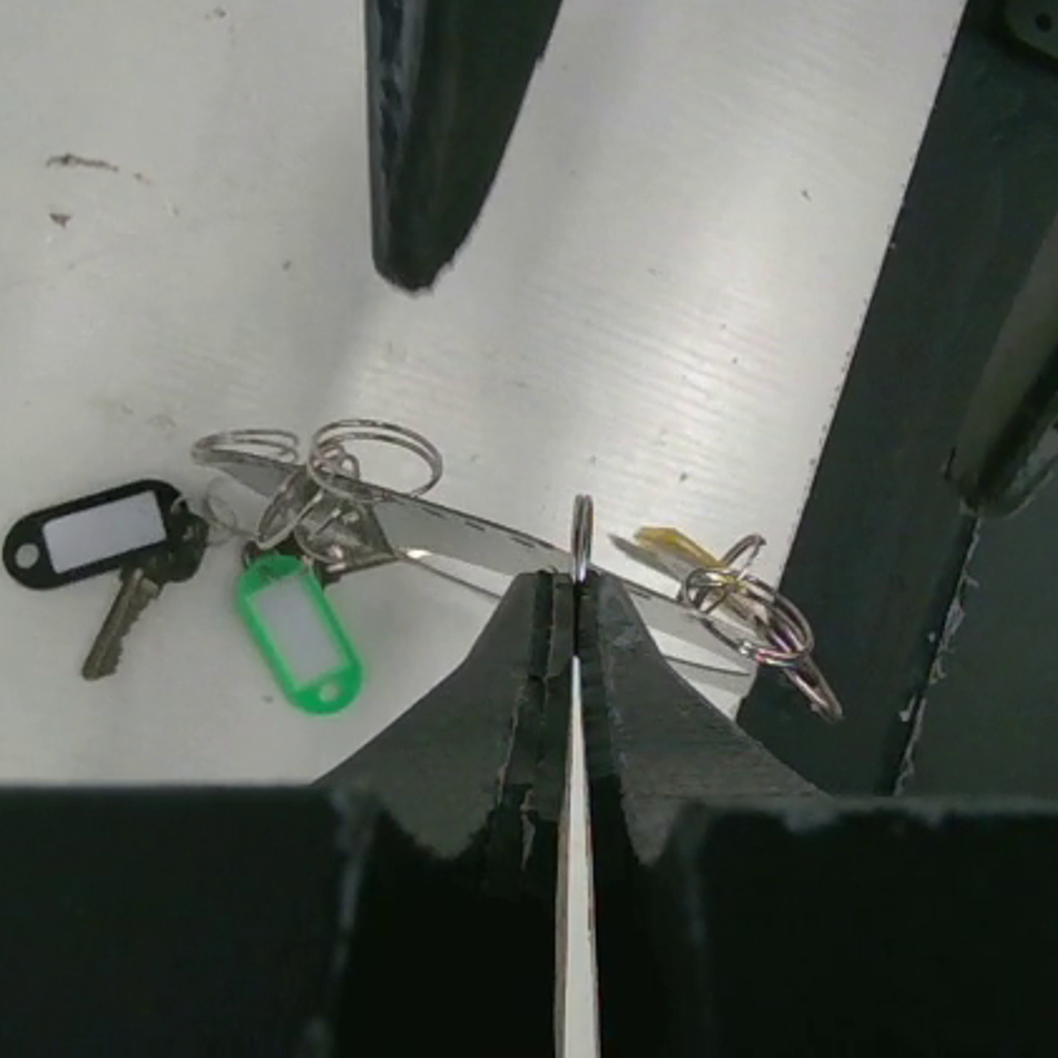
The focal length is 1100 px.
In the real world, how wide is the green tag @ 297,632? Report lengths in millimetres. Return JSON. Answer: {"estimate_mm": 22}
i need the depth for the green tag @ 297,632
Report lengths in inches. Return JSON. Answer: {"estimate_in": 12.1}
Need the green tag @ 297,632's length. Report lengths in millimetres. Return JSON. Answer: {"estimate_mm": 48}
